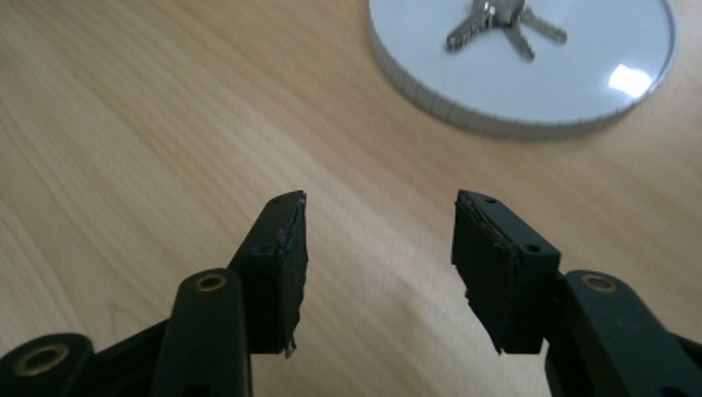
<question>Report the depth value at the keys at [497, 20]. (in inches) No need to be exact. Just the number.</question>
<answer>8</answer>
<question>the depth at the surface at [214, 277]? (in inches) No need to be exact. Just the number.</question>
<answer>3</answer>
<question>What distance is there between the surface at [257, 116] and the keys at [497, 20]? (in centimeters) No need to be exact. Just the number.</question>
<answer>14</answer>
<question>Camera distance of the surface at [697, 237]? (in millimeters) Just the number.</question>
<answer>160</answer>
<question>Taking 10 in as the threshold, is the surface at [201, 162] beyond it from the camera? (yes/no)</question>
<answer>No</answer>
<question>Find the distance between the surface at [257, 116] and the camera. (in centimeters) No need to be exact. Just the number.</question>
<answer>19</answer>
